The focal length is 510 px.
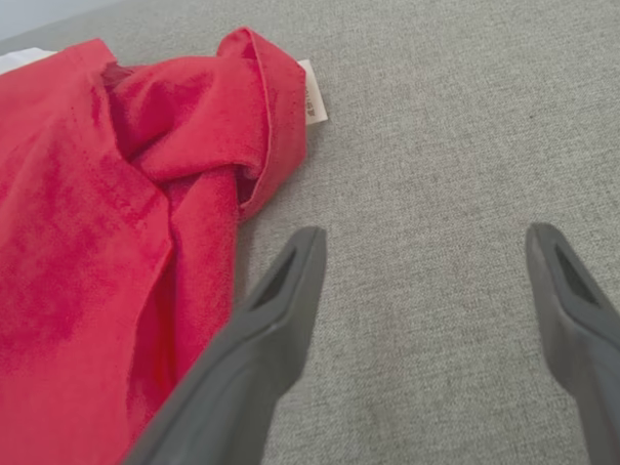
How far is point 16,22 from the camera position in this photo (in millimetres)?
612

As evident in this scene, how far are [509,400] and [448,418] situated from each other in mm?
19

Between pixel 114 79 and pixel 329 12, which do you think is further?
pixel 329 12

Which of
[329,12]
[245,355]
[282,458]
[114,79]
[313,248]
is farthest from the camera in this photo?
[329,12]

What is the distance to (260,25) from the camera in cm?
29.5

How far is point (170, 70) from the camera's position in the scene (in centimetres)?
21.0

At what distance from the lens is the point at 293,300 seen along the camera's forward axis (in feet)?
0.30

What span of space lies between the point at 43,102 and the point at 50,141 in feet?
0.15

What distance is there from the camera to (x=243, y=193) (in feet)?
0.65

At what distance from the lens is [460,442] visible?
137 millimetres

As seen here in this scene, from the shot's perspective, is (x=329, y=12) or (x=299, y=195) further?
(x=329, y=12)

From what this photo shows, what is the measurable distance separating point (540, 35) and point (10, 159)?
0.741ft

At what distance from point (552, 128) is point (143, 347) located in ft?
0.53

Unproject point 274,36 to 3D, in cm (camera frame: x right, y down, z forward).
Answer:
(-1.8, -10.5, 28.1)

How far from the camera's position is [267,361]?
0.09 m

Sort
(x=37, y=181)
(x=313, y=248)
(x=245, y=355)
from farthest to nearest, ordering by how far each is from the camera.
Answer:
(x=37, y=181), (x=313, y=248), (x=245, y=355)

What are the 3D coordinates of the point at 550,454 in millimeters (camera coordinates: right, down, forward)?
(64, 61, 126)

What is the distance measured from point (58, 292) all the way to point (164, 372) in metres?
0.05

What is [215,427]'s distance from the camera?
0.237 ft

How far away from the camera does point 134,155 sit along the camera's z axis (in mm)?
213

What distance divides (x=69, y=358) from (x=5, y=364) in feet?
0.08

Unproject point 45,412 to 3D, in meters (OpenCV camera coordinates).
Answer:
(-0.081, 0.057, 0.183)

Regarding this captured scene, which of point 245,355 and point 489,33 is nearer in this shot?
point 245,355
